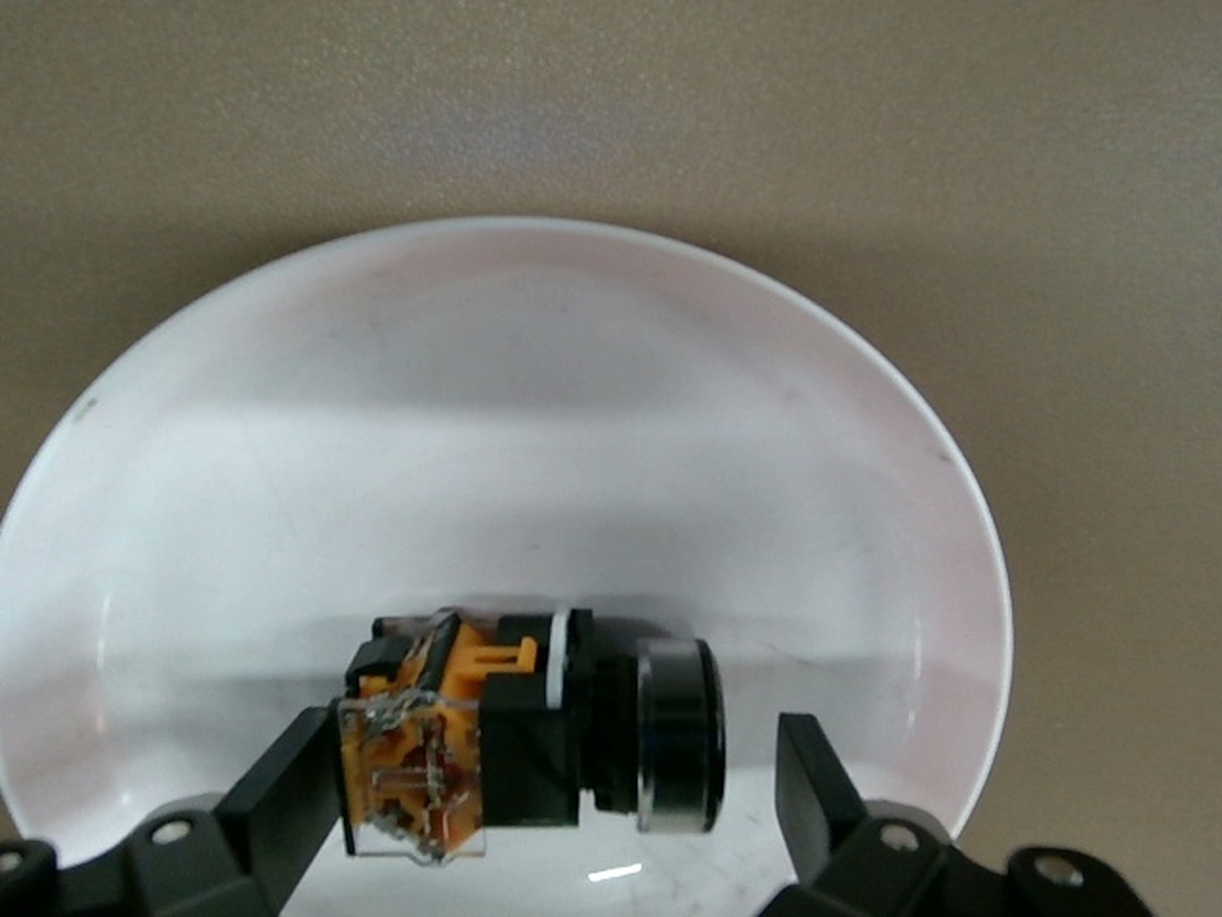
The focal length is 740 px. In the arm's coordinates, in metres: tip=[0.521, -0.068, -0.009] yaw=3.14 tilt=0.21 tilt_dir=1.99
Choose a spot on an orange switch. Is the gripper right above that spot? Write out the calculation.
Orange switch: pixel (526, 736)
Where the gripper would land: (566, 730)
Error right in the image ≈ -0.008 m
Error up in the image ≈ 0.025 m
Image right, in the arm's axes = (cos(yaw), sin(yaw)) = (cos(3.14), sin(3.14)) = (-1.000, 0.002)
Image up, in the arm's axes = (-sin(yaw), cos(yaw)) = (-0.002, -1.000)
Move = error right × image right + error up × image up = -0.008 × (-1.000, 0.002) + 0.025 × (-0.002, -1.000) = (0.008, -0.025) m
New position = tip + move = (0.521, -0.068) + (0.008, -0.025) = (0.529, -0.093) m
Distance to move = √(0.008² + (-0.025)²) = 0.026 m
Lined up (within 0.02 m)? 0.026 ≥ 0.02, so no
